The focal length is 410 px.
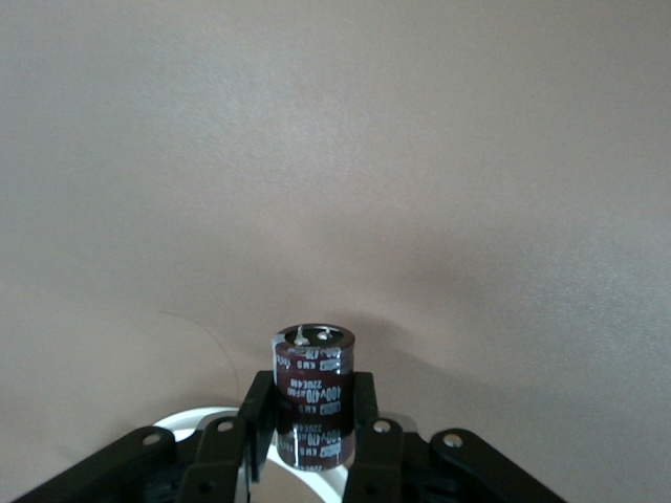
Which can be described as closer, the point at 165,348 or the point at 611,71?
the point at 611,71

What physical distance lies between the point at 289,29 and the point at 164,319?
16.0 cm

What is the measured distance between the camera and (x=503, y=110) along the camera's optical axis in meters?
0.18

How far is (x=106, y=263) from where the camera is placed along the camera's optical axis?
219 mm

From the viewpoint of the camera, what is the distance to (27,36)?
206 mm

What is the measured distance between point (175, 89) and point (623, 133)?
0.21 meters

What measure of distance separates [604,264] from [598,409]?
7.1cm

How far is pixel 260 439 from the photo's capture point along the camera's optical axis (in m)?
0.13

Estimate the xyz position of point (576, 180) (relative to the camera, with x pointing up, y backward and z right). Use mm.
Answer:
(34, -180, 106)

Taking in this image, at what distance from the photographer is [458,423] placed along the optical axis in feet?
0.67

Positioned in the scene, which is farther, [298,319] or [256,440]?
[298,319]

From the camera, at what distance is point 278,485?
0.735 feet

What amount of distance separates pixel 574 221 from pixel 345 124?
114 mm

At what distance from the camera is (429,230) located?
0.19 m

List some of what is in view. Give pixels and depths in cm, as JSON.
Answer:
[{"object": "dark brown capacitor", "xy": [314, 383], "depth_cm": 13.8}]

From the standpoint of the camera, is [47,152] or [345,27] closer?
[345,27]

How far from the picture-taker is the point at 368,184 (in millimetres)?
193

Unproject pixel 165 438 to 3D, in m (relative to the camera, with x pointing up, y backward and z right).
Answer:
(-0.050, -0.110, -0.047)
